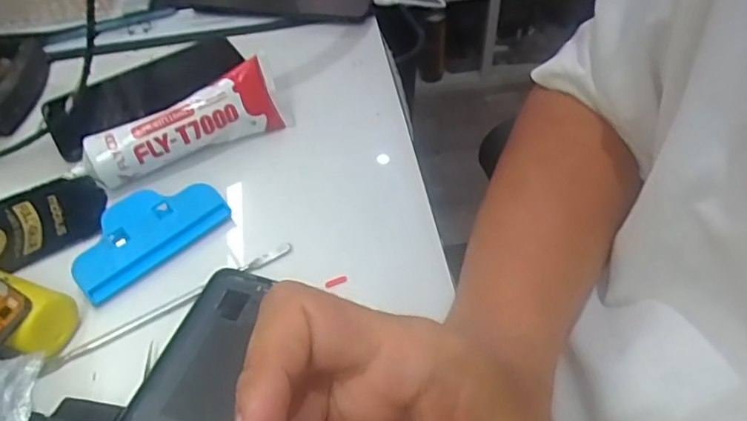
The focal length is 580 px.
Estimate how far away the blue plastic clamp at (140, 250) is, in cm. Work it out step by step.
Edges: (74, 281), (214, 188)
Real span: about 10.9 cm
Apparent span = sqrt((214 - 74)^2 + (281 - 188)^2) = 168 px
Distance = focal length * real span / apparent span = 580 * 10.9 / 168 = 37.6 cm
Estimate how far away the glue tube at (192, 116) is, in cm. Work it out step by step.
Edges: (71, 170), (275, 97)
Real span: about 15.7 cm
Apparent span = sqrt((275 - 71)^2 + (170 - 97)^2) = 217 px
Distance = focal length * real span / apparent span = 580 * 15.7 / 217 = 42.0 cm
